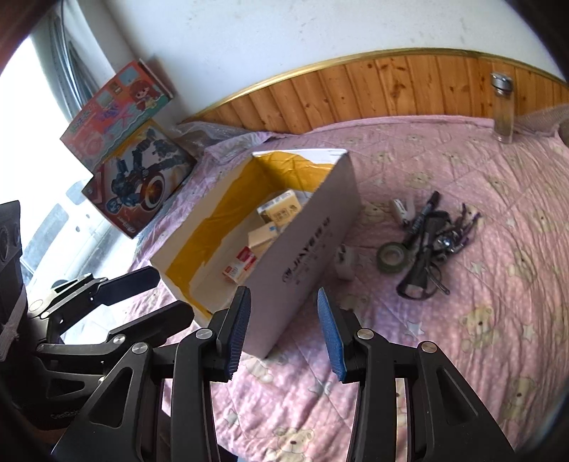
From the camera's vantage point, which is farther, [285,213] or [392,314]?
[285,213]

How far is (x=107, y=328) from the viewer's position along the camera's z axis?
45.0 centimetres

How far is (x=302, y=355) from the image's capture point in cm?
24.9

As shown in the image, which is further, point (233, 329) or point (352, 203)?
point (352, 203)

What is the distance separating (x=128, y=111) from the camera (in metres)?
0.651

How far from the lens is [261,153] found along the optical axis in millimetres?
424

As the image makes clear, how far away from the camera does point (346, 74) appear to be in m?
0.493

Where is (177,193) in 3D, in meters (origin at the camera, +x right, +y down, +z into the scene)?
(-0.433, -0.177, 0.827)

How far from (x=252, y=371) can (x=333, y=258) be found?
20.6 centimetres

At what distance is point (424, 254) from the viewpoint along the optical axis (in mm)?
241

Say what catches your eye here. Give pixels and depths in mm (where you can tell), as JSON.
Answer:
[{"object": "small white block", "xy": [345, 263], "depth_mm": 275}, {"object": "black marker pen", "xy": [423, 216], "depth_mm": 290}, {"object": "glass jar", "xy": [501, 106]}]

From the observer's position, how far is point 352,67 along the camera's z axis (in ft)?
1.527

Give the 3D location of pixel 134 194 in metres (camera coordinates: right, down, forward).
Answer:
(-0.589, -0.163, 0.724)

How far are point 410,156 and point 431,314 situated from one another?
1.178ft

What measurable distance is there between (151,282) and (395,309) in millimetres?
270

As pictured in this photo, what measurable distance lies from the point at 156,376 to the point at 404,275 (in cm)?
29.3

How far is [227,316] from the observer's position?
9.0 centimetres

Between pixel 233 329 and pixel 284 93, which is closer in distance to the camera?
pixel 233 329
